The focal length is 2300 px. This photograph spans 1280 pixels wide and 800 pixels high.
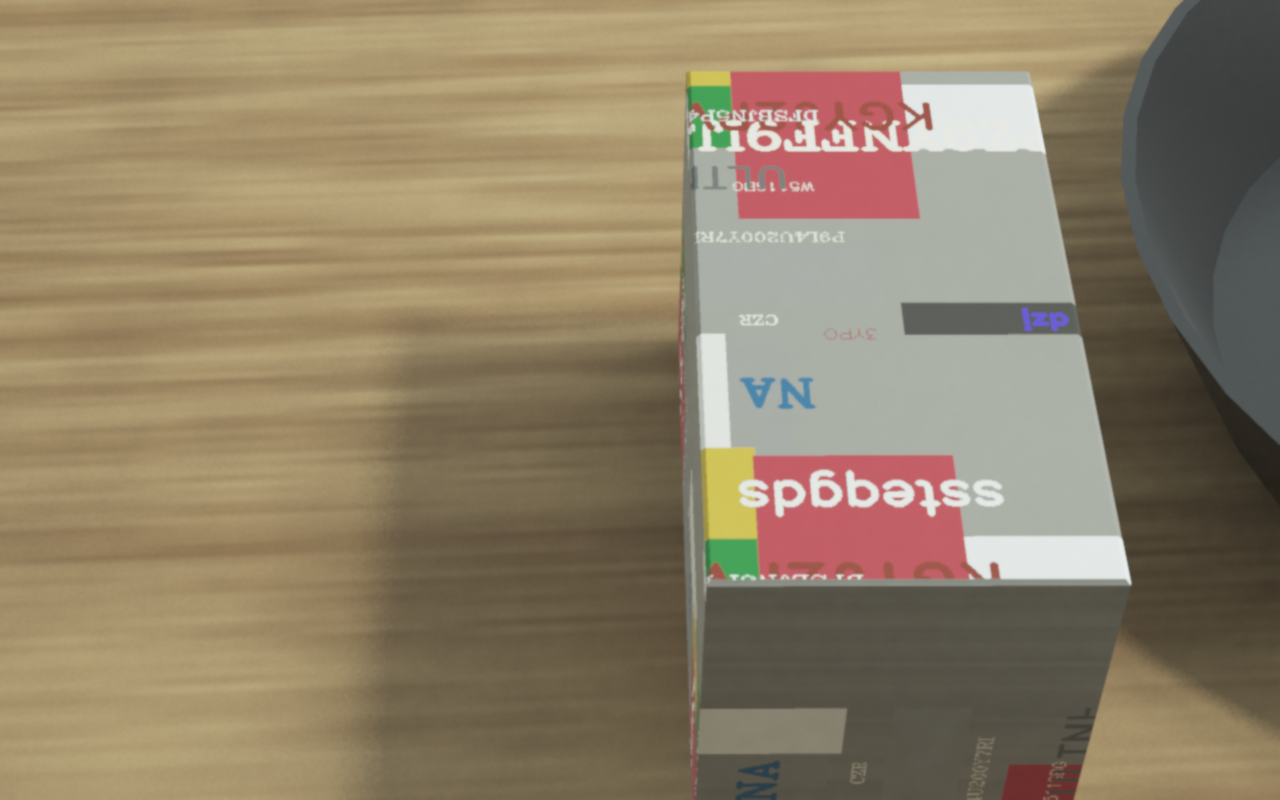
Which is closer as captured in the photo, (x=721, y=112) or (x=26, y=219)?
(x=721, y=112)

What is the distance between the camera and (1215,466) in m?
0.486

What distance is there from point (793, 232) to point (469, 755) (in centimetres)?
11.6

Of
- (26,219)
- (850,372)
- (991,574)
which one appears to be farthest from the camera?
(26,219)

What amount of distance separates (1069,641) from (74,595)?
201 mm

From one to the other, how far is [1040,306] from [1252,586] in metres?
0.093

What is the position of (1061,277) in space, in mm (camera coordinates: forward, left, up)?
(414, -76, 22)

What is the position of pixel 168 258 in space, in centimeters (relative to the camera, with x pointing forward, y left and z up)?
(52.6, 10.8, 3.2)

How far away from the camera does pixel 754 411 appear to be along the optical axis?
391mm

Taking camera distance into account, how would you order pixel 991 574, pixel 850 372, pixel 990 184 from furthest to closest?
pixel 990 184 > pixel 850 372 > pixel 991 574

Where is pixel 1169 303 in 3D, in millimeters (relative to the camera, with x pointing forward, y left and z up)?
(455, -105, 19)

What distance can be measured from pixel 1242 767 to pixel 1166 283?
3.79 inches

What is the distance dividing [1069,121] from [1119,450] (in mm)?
108

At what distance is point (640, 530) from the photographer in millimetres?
472

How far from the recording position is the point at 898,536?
372mm

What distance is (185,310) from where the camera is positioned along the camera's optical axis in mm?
514

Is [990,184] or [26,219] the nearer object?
[990,184]

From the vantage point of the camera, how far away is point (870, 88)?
0.449 m

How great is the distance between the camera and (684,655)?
1.478ft

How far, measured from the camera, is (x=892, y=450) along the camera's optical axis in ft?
1.263

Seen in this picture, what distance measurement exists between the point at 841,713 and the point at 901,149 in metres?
0.112

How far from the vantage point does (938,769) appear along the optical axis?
404 millimetres

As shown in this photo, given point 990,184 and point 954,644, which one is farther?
point 990,184
